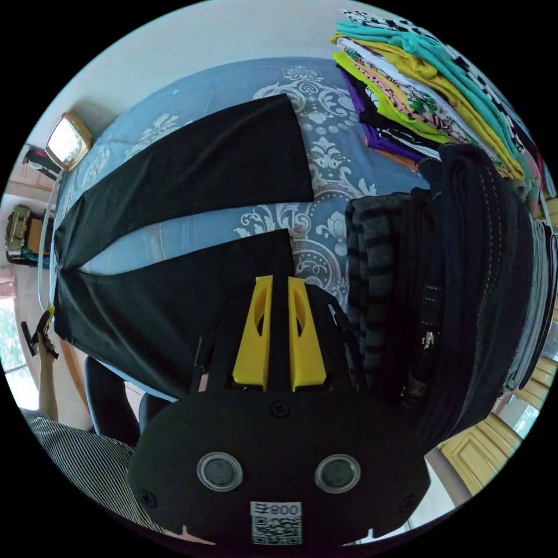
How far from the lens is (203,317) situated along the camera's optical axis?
273 mm

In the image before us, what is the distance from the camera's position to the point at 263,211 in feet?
0.870

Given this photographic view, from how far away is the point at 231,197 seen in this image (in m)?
0.263

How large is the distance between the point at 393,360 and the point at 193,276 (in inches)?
13.07

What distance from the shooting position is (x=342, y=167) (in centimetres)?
25.2

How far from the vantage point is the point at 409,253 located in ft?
0.450

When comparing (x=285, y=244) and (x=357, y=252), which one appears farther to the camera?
(x=285, y=244)

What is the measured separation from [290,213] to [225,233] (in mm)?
120

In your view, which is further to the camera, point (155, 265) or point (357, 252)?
point (155, 265)

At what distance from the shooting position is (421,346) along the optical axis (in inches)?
4.08

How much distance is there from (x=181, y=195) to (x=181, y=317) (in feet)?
0.799

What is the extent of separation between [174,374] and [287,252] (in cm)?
34.4

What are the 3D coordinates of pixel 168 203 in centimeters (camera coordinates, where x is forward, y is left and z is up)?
(27.1, 23.4, 16.7)

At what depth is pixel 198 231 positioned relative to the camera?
274 mm

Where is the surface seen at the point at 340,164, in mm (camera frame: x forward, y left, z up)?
(252, -115, 228)

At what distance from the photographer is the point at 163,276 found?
0.912 feet

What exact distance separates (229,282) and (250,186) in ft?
0.571

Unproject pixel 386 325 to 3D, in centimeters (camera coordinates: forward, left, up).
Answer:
(16.5, -12.4, -4.9)

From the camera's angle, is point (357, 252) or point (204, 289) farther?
point (204, 289)

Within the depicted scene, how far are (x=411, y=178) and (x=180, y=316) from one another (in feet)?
1.830

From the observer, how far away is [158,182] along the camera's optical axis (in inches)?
10.65
